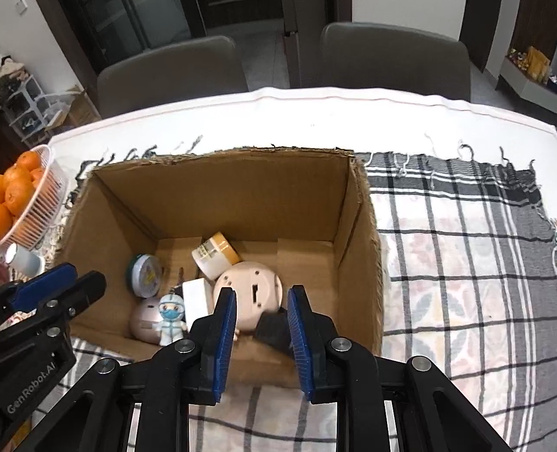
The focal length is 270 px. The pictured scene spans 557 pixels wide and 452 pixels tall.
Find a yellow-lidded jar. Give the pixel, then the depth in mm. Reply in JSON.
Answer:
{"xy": [215, 258], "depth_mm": 261}

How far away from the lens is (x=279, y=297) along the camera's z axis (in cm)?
24.6

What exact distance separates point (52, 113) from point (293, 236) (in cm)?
174.6

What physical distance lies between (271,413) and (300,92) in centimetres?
50.5

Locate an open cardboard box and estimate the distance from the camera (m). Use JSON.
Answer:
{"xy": [222, 191], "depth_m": 0.225}

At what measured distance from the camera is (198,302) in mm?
235

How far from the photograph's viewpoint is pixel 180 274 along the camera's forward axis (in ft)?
0.952

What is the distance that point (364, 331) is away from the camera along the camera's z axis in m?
0.142

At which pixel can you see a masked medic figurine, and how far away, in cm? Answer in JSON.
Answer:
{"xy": [170, 318], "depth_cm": 22.4}

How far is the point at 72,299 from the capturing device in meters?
0.111

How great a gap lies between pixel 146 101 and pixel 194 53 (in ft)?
0.523

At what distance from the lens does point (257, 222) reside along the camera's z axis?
0.270 metres

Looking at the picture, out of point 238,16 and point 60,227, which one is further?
point 238,16

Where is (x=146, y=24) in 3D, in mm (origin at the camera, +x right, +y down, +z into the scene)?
(-678, -1081, 993)

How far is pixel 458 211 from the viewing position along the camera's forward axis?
31.0 cm

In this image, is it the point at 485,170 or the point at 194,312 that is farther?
the point at 485,170

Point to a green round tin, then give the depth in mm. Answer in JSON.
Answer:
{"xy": [144, 276], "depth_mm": 255}

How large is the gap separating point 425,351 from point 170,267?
0.306m

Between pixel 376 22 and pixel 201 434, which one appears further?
pixel 376 22

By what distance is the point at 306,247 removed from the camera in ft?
0.959

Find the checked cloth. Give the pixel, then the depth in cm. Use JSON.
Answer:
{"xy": [465, 257], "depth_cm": 27.8}

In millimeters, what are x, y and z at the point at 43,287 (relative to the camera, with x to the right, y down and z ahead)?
(-149, 40, 118)

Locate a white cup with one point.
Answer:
(25, 260)
